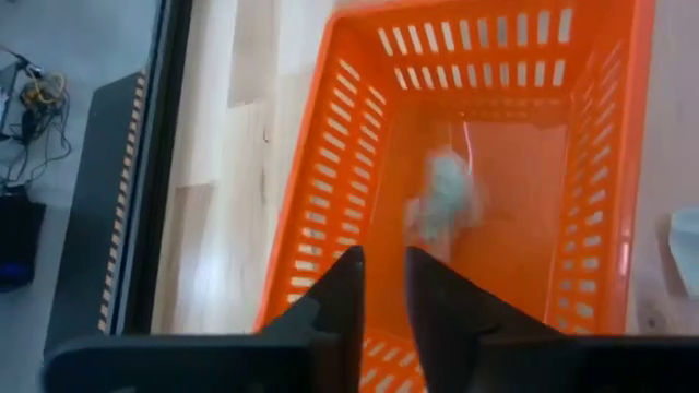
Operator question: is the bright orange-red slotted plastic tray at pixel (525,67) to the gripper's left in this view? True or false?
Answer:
false
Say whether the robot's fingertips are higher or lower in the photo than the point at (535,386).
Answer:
higher
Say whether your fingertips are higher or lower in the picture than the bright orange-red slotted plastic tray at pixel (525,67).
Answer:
lower
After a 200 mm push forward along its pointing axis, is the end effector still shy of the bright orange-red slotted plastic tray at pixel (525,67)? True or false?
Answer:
false
